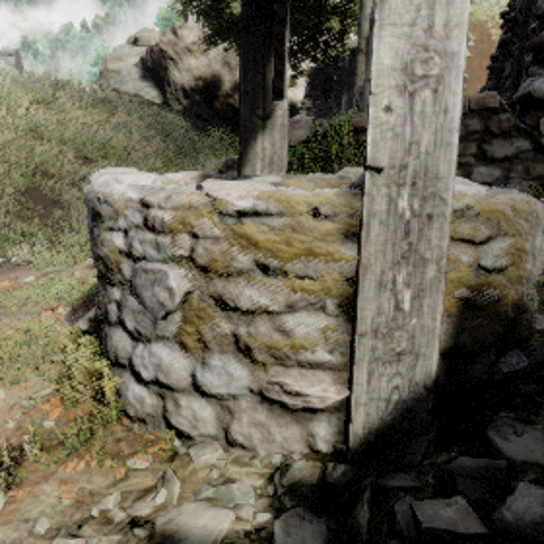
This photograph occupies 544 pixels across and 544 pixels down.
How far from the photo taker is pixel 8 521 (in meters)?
1.94

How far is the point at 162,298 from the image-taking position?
213 centimetres

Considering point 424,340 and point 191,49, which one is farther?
point 191,49

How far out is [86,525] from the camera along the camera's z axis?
188cm

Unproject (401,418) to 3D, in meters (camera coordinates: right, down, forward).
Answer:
(0.42, 0.49, 2.05)

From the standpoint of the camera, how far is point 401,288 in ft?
6.46

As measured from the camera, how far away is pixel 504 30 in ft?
42.6

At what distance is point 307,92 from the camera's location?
25408mm

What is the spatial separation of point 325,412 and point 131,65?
29.7 m

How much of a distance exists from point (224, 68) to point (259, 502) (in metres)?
25.8

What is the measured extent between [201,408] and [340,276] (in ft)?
2.28

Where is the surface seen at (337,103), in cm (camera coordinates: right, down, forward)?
(231, -612, 2370)

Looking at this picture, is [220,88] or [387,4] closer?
[387,4]

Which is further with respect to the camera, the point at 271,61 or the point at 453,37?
the point at 271,61

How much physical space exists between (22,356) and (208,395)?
4.86 feet

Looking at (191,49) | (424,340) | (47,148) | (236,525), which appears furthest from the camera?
(191,49)

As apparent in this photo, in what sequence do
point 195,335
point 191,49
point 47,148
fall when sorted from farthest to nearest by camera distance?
point 191,49, point 47,148, point 195,335

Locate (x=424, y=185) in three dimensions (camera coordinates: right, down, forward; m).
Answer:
(0.45, -0.25, 1.93)

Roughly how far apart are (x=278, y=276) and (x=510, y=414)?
970 mm

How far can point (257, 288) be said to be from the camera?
79.1 inches

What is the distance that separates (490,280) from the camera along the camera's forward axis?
2164 millimetres

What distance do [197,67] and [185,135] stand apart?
1389cm

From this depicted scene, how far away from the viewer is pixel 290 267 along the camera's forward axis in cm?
198
